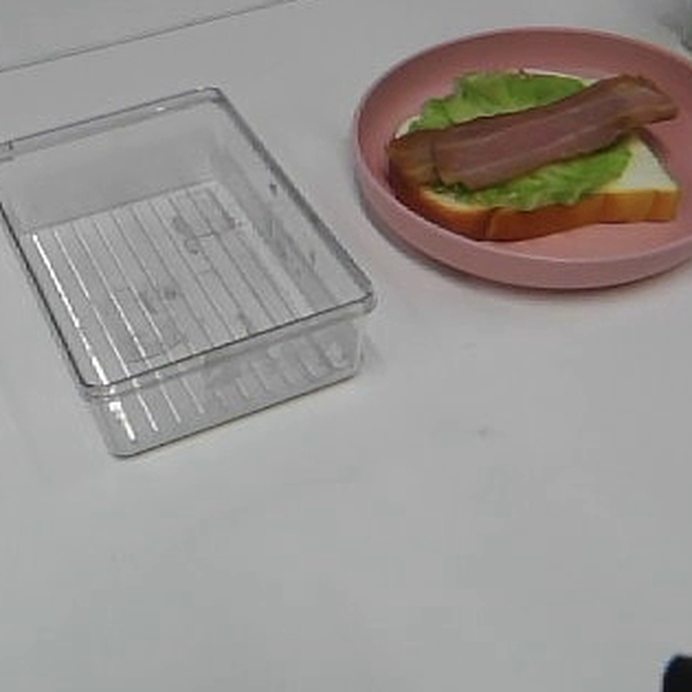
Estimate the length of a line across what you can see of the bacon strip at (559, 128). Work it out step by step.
Real size ≈ 15.0 cm
Endpoints: (398, 173), (670, 98)
Size in the image = √((670 - 398)² + (173 - 98)²) = 282 px
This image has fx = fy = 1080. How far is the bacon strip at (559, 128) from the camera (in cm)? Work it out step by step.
Distance = focal length × real size / size in the image = 1080 × 15.0 / 282 = 57.4 cm
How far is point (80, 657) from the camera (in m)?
0.410
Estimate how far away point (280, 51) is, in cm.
69.4
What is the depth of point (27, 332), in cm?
52.9
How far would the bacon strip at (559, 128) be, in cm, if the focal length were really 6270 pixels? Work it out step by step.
Distance = focal length × real size / size in the image = 6270 × 15.0 / 282 = 333.5 cm
